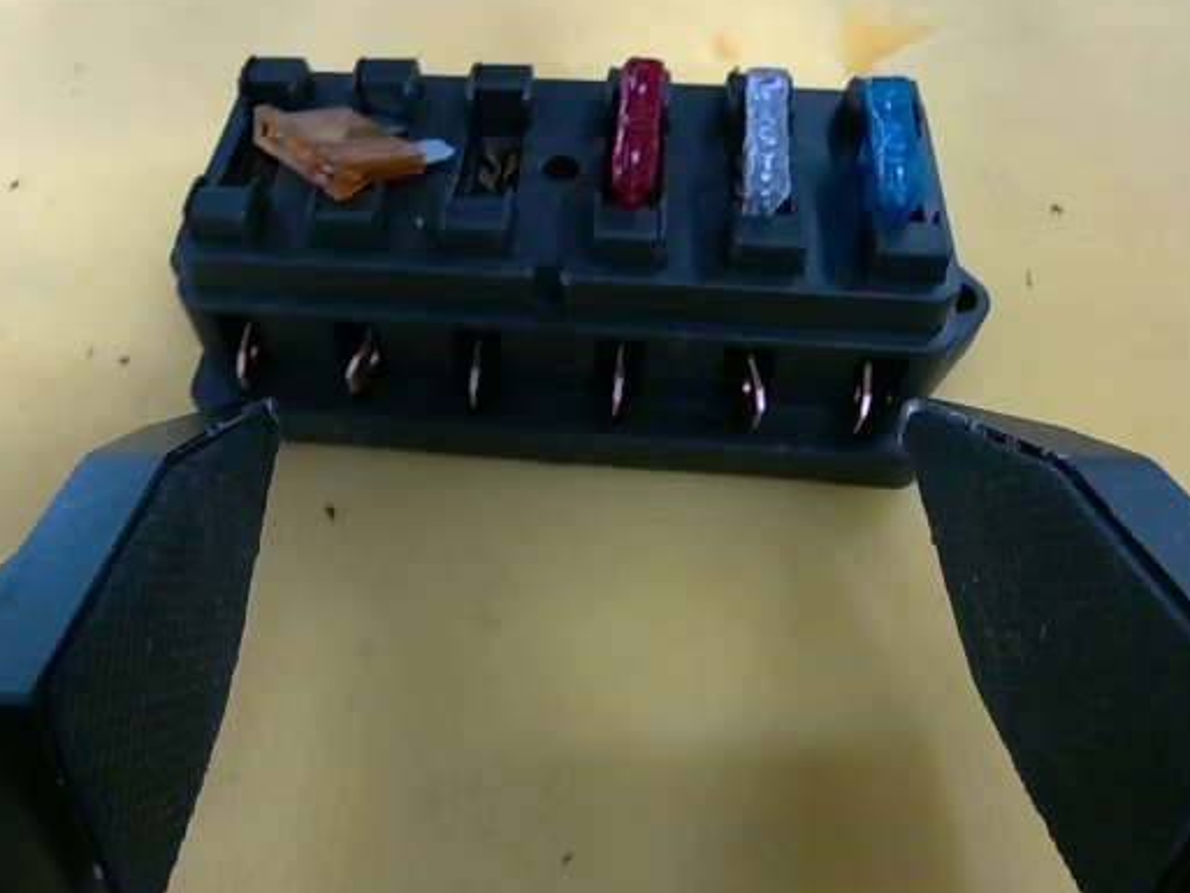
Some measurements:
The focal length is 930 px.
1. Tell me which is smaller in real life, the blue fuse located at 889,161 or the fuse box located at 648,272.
the blue fuse
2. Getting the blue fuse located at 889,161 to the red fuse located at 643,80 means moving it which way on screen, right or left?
left
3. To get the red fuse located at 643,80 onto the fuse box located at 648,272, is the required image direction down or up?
down
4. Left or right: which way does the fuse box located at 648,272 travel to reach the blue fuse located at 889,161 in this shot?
right
